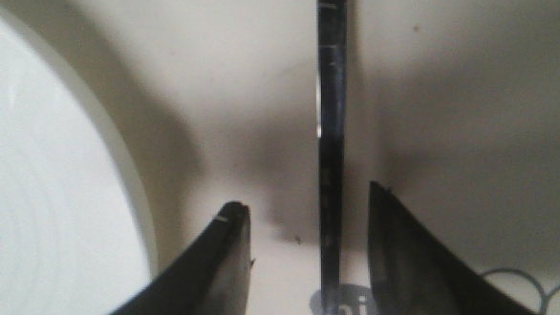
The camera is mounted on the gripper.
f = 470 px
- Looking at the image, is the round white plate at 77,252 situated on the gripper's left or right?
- Left.
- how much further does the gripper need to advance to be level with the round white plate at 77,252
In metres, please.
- 0.024 m.
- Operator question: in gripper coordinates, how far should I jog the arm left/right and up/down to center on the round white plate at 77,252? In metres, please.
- Left 0.073 m and down 0.024 m.
